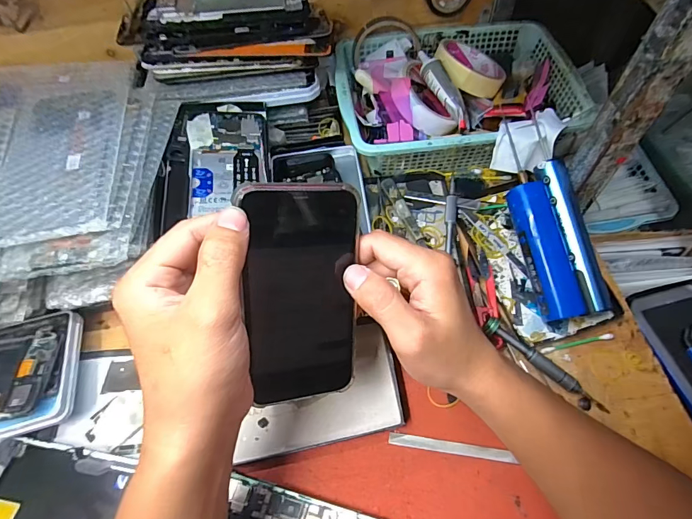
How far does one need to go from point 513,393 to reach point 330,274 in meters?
0.14

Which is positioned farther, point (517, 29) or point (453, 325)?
point (517, 29)

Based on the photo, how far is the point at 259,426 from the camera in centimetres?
34.1

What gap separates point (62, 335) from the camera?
374 millimetres

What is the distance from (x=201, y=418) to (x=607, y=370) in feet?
1.10

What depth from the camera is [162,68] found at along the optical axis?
41.7cm

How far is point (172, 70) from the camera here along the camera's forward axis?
421 millimetres

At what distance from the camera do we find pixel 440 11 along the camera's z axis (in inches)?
17.54

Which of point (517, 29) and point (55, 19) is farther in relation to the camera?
point (517, 29)

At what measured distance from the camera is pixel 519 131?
1.290 ft

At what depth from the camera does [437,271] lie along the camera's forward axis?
247 mm

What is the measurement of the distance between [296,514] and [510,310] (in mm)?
254

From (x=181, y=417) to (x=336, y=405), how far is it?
165mm

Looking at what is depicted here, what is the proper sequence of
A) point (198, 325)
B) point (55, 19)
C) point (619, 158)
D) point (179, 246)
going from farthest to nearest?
point (55, 19) → point (619, 158) → point (179, 246) → point (198, 325)

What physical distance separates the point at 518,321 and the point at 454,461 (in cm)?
14.2

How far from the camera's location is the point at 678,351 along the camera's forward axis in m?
0.34

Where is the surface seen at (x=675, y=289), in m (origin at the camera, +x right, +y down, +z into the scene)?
(0.350, 0.032, 0.389)

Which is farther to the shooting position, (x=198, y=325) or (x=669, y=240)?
(x=669, y=240)

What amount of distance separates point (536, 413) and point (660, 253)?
376 mm

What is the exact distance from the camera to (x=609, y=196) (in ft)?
1.79

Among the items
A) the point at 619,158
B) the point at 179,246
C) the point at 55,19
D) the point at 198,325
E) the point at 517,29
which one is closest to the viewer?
the point at 198,325

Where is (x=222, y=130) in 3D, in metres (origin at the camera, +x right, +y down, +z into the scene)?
(-0.123, -0.132, 0.418)

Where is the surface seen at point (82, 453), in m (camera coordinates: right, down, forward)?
(-0.201, 0.150, 0.327)
